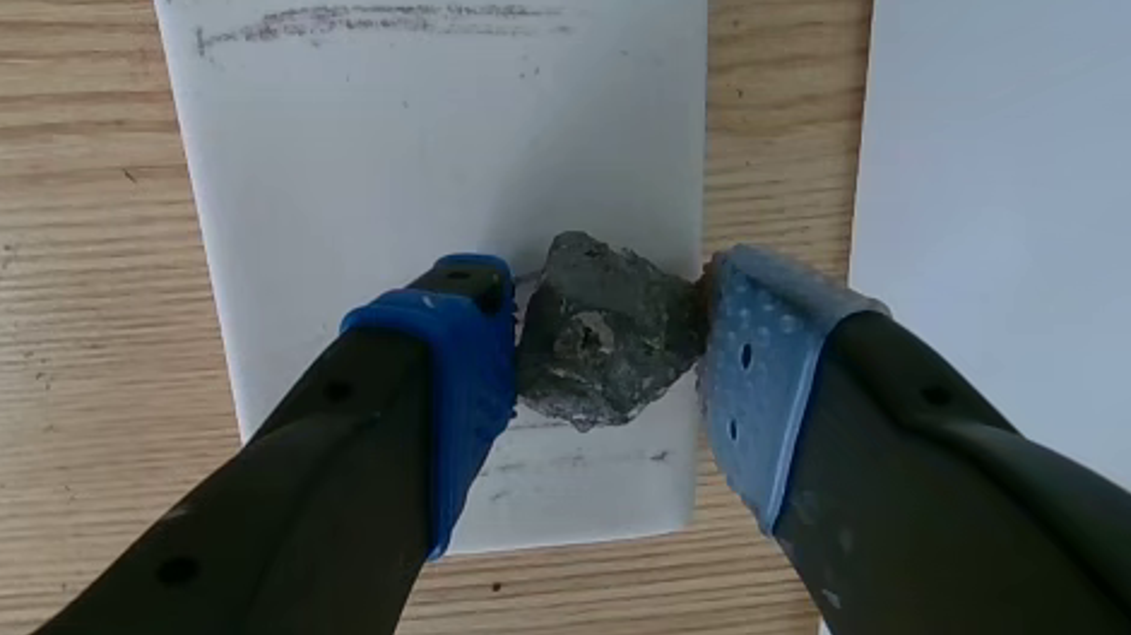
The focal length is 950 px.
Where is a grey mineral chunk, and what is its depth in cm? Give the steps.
Location: (597, 337)
Edge pixels: (526, 309), (685, 372)
Size in pixels = √((685 − 526)² + (372 − 309)²) = 171 px
Physical size ≈ 2.4 cm
Depth = focal length × physical size / size in pixels = 950 × 2.4 / 171 = 13.3 cm
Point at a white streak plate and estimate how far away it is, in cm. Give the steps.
Location: (395, 104)
Edge pixels: (179, 106), (704, 67)
Size in pixels = √((704 − 179)² + (106 − 67)²) = 526 px
Physical size ≈ 6.0 cm
Depth = focal length × physical size / size in pixels = 950 × 6.0 / 526 = 10.8 cm
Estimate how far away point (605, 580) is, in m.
0.154
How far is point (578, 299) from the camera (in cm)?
12.4
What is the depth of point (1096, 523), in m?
0.077
